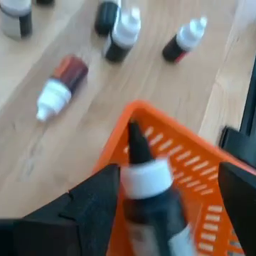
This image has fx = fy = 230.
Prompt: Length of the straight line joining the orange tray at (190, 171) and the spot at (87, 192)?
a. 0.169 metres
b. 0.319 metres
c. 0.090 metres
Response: c

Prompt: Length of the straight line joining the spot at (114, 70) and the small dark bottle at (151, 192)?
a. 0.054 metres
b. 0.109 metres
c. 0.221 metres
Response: b

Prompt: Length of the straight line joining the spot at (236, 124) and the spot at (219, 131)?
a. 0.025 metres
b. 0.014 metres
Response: a

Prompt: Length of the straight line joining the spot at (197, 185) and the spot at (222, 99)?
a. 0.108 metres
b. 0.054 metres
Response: a

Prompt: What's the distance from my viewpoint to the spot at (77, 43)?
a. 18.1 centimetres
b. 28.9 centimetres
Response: a

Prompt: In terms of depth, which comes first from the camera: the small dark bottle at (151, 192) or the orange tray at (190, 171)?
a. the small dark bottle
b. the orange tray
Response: a

